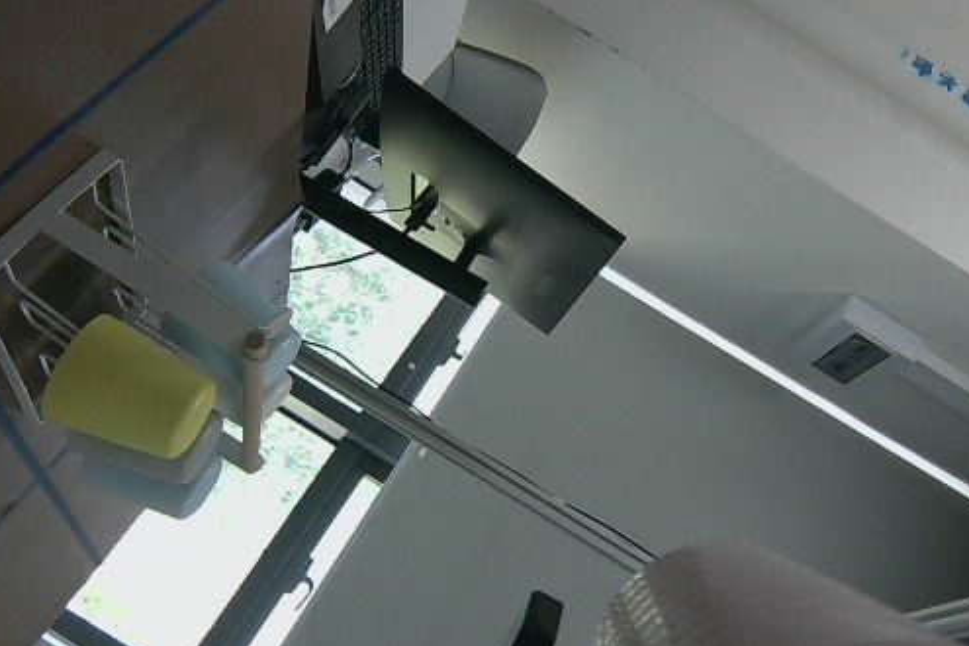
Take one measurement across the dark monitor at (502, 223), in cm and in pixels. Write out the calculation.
Physical span: about 31.2 cm
Edge pixels: (381, 136), (587, 285)
Span in the image = sqrt((587 - 381)^2 + (285 - 136)^2) = 254 px
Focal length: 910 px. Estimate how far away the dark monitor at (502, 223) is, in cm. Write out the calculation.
Distance = focal length * physical span / span in the image = 910 * 31.2 / 254 = 111.8 cm
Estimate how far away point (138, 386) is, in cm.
56.6
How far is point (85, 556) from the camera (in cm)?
109.9
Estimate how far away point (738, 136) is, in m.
2.322
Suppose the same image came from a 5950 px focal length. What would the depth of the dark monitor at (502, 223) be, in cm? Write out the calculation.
Distance = focal length * physical span / span in the image = 5950 * 31.2 / 254 = 730.9 cm
